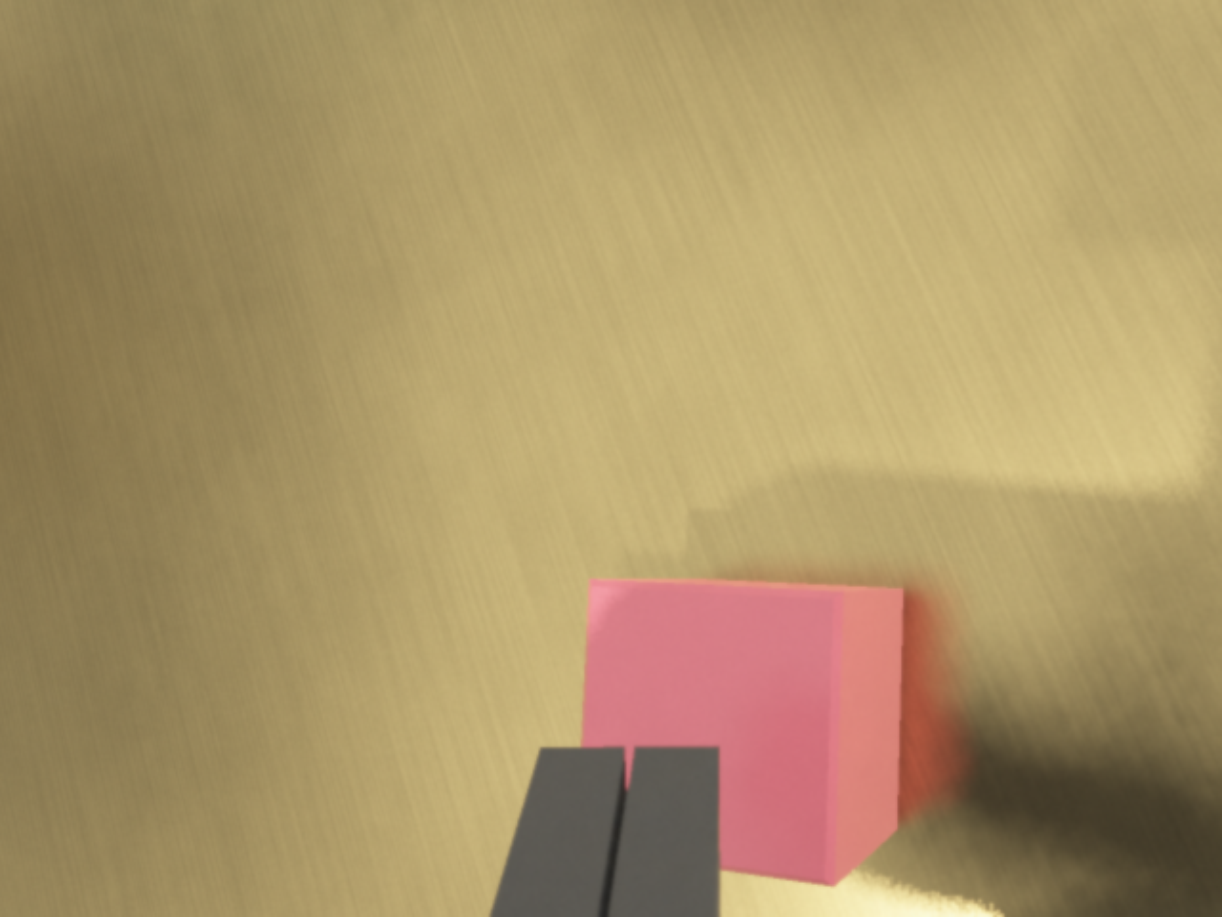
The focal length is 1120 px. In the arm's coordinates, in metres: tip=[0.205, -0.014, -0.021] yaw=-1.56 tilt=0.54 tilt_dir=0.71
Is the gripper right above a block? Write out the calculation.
Block: at (764, 705)
Going straight down, the gripper lands at: (721, 778)
Error right in the image ≈ 0.006 m
Error up in the image ≈ 0.010 m
Image right, in the arm's axes = (cos(yaw), sin(yaw)) = (cos(-1.56), sin(-1.56)) = (0.011, -1.000)
Image up, in the arm's axes = (-sin(yaw), cos(yaw)) = (1.000, 0.011)
Move = error right × image right + error up × image up = 0.006 × (0.011, -1.000) + 0.010 × (1.000, 0.011) = (0.010, -0.006) m
Target = tip + move = (0.205, -0.014) + (0.010, -0.006) = (0.215, -0.020) m
Length of the move = √(0.010² + (-0.006)²) = 0.012 m
Lined up (within 0.02 m)? 0.012 < 0.02, so yes
